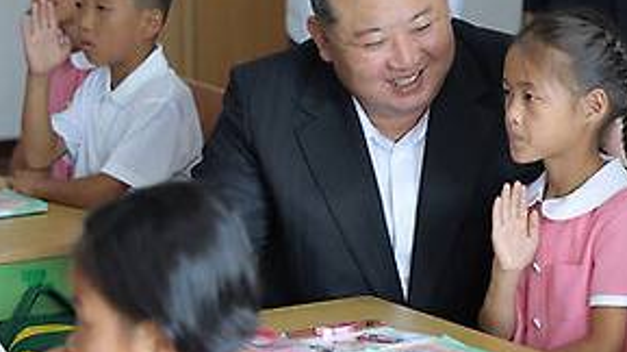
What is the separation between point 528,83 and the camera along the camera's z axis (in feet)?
10.5

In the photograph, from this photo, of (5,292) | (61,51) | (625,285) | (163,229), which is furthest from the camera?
(61,51)

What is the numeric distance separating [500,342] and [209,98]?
5.27 feet

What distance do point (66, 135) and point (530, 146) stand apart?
60.7 inches

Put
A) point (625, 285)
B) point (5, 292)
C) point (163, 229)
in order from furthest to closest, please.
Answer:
point (5, 292)
point (625, 285)
point (163, 229)

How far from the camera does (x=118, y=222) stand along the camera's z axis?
79.8 inches

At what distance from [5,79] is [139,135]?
12.0 ft

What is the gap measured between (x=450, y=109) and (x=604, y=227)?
0.35 m

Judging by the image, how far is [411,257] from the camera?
3427 millimetres

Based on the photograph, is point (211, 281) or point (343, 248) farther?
point (343, 248)

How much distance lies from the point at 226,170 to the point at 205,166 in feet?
0.18

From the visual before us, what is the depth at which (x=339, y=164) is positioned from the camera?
11.2ft

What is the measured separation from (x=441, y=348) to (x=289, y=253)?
56cm

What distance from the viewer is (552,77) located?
3194 mm

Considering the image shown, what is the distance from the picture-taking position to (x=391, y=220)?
3.44 m

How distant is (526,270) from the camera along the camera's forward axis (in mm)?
3272

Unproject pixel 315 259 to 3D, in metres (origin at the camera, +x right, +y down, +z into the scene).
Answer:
(0.00, 0.13, 3.45)

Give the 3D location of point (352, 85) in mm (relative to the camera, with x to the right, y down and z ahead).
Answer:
(60, -138, 3380)

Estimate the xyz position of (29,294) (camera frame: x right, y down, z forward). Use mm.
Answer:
(-475, 198, 3691)

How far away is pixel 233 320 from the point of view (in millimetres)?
2041

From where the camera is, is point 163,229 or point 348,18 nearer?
point 163,229

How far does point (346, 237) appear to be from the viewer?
3.42 meters

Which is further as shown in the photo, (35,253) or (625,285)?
(35,253)
